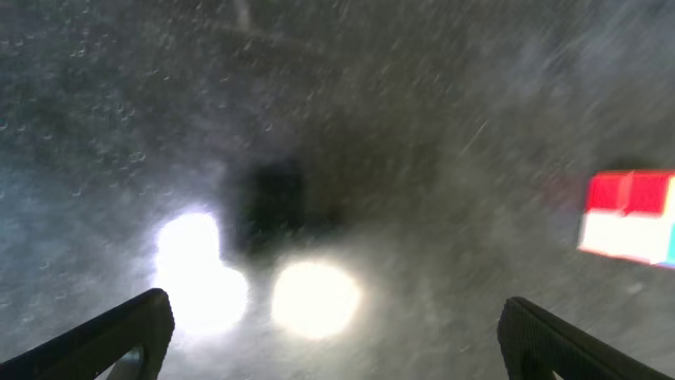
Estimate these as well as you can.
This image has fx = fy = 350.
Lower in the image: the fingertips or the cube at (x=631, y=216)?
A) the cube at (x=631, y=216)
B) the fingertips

B)

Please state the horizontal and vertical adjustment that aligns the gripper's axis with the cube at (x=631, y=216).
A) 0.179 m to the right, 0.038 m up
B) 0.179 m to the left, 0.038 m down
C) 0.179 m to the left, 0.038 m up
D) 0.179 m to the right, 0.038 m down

D)

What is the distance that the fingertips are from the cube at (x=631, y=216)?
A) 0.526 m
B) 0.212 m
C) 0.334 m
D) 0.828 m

B)

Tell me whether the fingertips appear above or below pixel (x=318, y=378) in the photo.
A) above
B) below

A)

